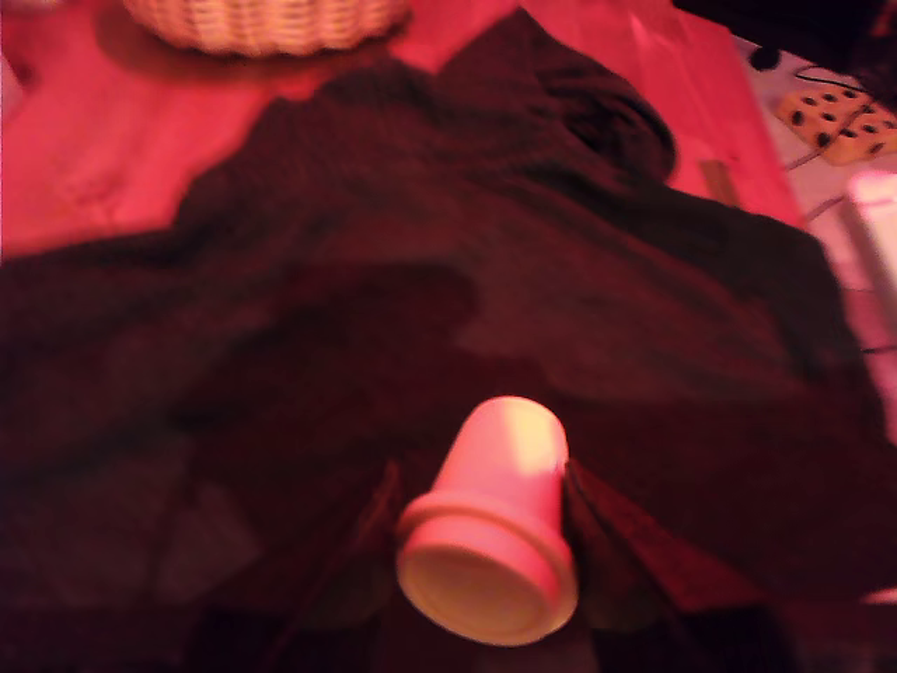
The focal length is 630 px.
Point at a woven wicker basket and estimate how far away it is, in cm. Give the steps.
Location: (216, 27)
Edge pixels: (149, 28), (388, 28)
Size in pixels = 388 − 149 = 239 px
Actual size ≈ 16.2 cm
Distance = focal length × actual size / size in pixels = 630 × 16.2 / 239 = 42.7 cm
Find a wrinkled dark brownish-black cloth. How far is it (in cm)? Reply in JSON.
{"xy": [418, 246], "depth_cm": 30.4}
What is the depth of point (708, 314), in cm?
32.2
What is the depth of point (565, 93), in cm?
37.8
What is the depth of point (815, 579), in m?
0.26
